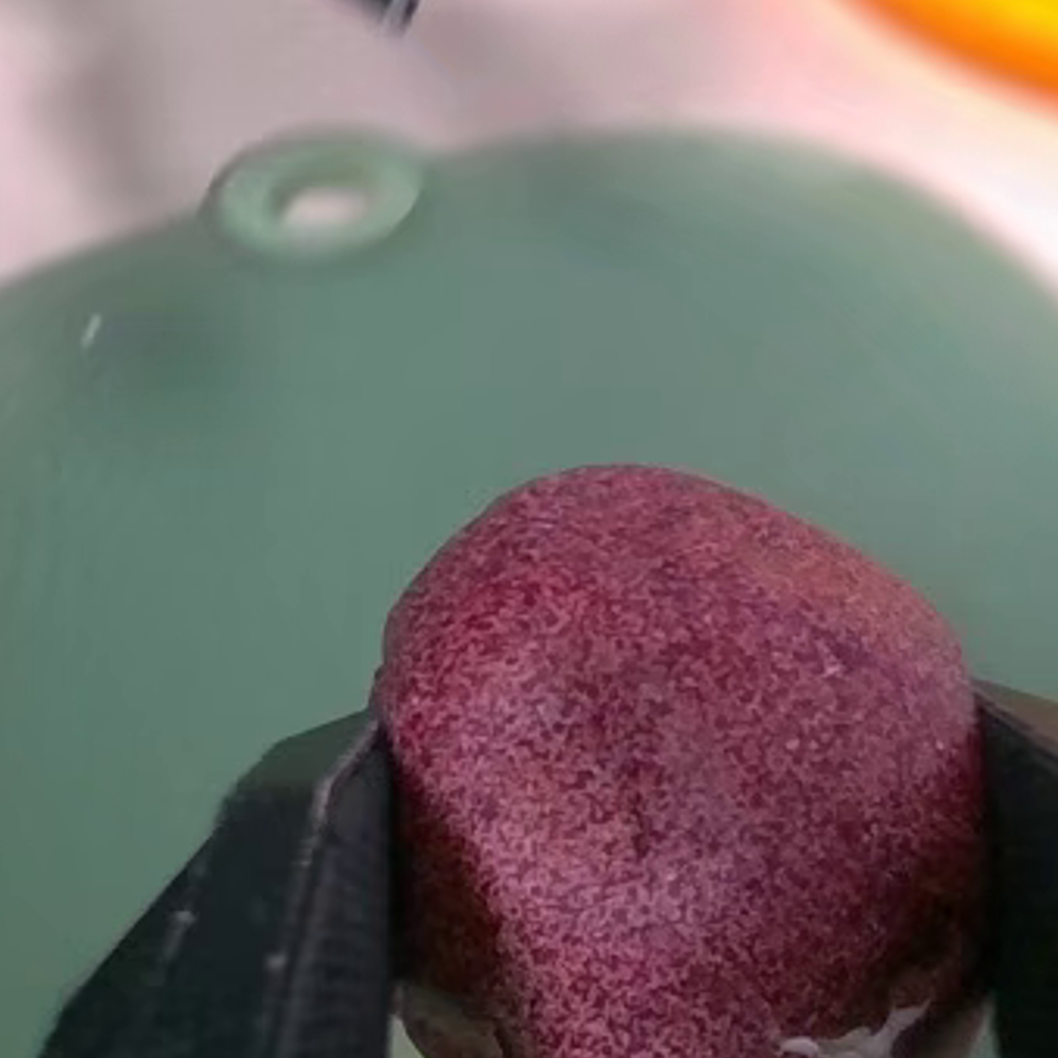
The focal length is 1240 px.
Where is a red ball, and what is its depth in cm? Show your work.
Pixel: (681, 728)
Endpoints: (404, 854), (978, 827)
Span in the image = √((978 - 404)² + (854 - 827)²) = 575 px
Physical span ≈ 4.0 cm
Depth = focal length · physical span / span in the image = 1240 · 4.0 / 575 = 8.6 cm
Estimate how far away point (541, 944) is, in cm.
8.1
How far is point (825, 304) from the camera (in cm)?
20.4
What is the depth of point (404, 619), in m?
0.09
